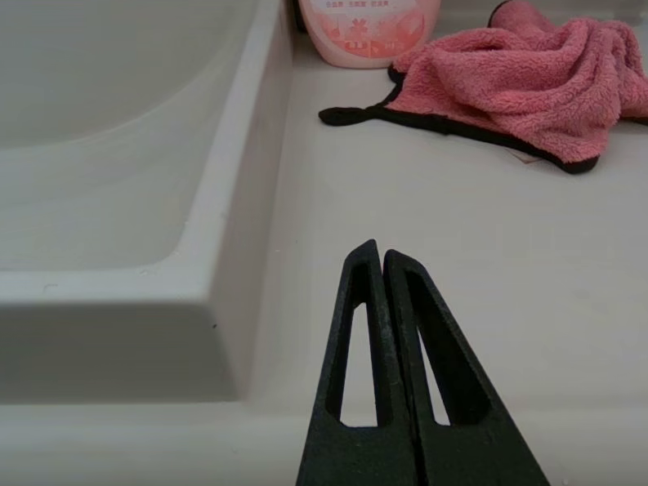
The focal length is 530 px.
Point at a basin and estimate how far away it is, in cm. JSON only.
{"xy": [78, 108], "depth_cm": 41.8}
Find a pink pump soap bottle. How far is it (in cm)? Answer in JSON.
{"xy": [368, 24], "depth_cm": 38.5}
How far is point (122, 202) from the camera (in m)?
0.350
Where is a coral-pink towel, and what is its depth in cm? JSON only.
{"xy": [525, 85], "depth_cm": 30.2}
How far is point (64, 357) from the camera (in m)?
0.176
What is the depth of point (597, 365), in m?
0.210
